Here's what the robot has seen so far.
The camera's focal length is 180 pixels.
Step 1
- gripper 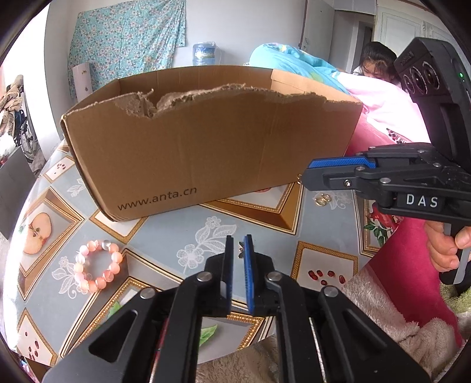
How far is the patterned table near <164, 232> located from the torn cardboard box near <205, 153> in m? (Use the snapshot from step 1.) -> About 0.078 m.
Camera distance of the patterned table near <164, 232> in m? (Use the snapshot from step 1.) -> Its depth is about 0.150 m.
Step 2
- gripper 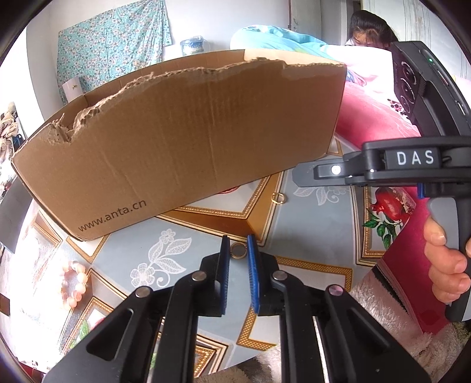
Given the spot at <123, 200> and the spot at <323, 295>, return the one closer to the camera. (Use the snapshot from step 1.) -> That would be the spot at <323, 295>.
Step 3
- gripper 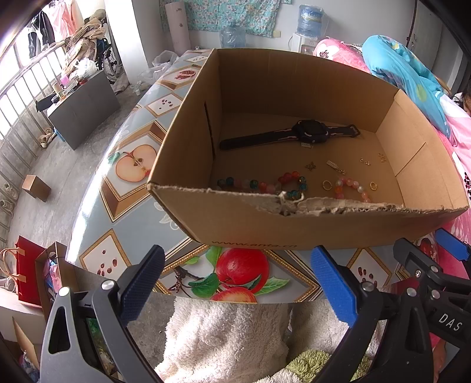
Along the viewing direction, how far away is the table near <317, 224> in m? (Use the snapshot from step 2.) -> That's 0.136 m.
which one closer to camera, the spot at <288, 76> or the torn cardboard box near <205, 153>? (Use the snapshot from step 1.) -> The nearer one is the torn cardboard box near <205, 153>.
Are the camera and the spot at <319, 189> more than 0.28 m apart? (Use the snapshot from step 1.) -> no
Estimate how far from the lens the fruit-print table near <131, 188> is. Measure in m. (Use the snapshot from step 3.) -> Roughly 0.205 m from the viewpoint.
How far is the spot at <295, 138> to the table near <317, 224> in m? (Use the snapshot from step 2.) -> Just about 0.079 m.
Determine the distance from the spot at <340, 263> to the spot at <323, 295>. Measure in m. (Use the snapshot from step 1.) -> Approximately 0.098 m.
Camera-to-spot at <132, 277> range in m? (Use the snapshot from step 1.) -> Roughly 0.117 m from the viewpoint.
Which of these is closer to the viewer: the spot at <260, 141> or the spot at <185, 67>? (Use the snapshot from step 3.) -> The spot at <260, 141> is nearer the lens.
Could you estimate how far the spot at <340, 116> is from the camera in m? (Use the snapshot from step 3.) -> The spot at <340, 116> sits about 0.251 m away.
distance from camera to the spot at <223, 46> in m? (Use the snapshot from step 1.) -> About 1.525 m.
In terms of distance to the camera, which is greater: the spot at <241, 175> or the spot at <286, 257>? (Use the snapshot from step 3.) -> It would be the spot at <241, 175>.
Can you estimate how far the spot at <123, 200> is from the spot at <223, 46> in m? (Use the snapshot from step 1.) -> It comes to 2.229 m.
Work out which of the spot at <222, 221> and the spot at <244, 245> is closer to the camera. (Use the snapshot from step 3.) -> The spot at <222, 221>, by the look of it.
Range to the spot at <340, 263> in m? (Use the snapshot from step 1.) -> Somewhere near 0.138 m.
